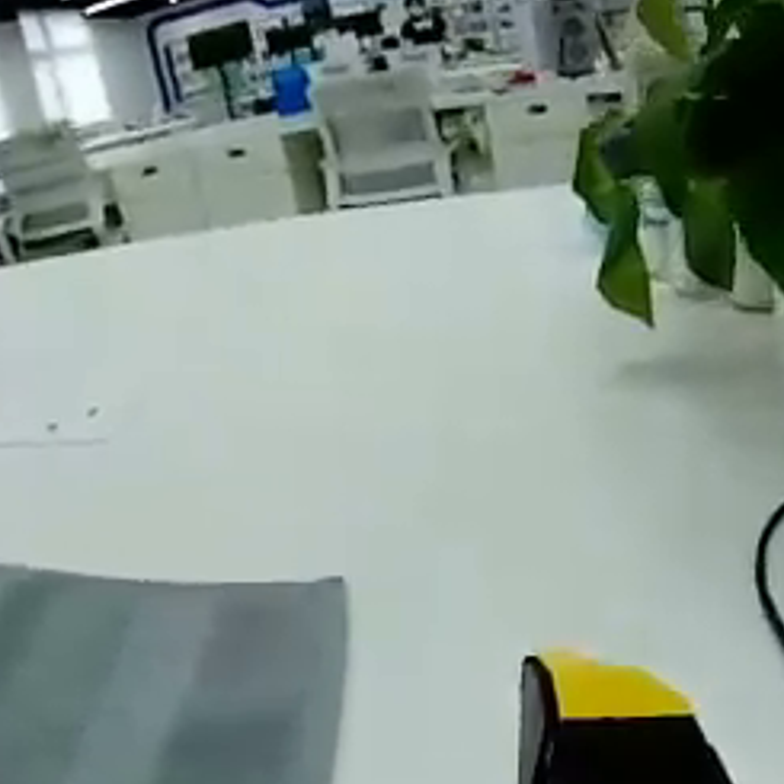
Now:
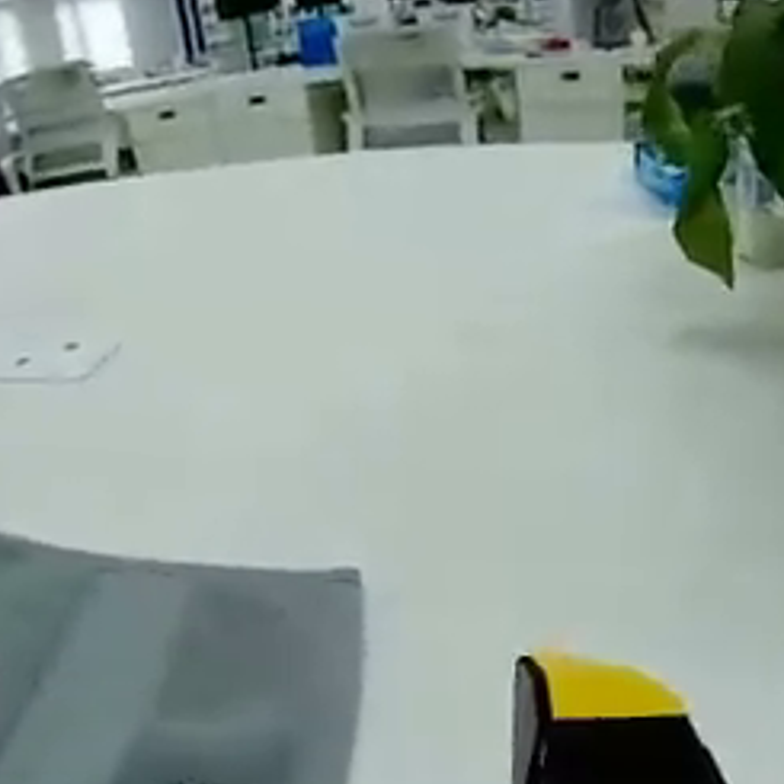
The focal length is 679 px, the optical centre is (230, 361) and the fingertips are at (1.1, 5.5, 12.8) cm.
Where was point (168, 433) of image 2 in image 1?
[182, 483]
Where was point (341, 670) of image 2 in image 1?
[331, 657]
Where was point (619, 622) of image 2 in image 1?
[566, 612]
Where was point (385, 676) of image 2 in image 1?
[368, 659]
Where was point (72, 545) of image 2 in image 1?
[111, 575]
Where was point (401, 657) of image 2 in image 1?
[376, 642]
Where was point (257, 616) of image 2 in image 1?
[263, 620]
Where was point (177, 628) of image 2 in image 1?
[205, 637]
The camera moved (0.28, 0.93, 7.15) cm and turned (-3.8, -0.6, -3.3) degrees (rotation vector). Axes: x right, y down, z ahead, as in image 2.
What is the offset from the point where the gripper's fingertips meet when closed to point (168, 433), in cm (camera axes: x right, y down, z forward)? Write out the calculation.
Same point in image 1: (182, 483)
Lens distortion: small
Without the rotation = (182, 483) rotated by (3.8, 0.6, 3.3) degrees = (184, 434)
Shift in x = 184 - 168 = 16 px
Pixels from centre = 184 - 230 = -46 px
Depth = (focal length * move right - pixels from centre * move ahead) / shift = (679 * 0.28 - (-46) * 7.15) / 16 = (190.12 - (-328.9)) / 16 = 519.02 / 16 = 32.4 cm
Right of the camera = (x - centre x) * depth / focal length = (168 - 230) * 32.4 / 679 = -3.0 cm
Down from the camera = (y - centre y) * depth / focal length = (433 - 361) * 32.4 / 679 = 3.4 cm
From the fingertips = (right, down, depth) - fingertips = (-3.0, 3.4, 32.4) - (1.1, 5.5, 12.8) = (-4.1, -2.1, 19.6) cm
Between the fingers? no
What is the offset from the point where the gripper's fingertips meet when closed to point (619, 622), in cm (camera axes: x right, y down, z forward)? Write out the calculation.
Same point in image 1: (566, 612)
Lens distortion: too large to triangulate
Depth by eye ~ 17.6 cm
Right of the camera ~ 12.2 cm
Down from the camera ~ 8.2 cm
From the fingertips = (right, down, depth) - fingertips = (12.2, 8.2, 17.6) - (1.1, 5.5, 12.8) = (11.1, 2.7, 4.8) cm
Between the fingers? no
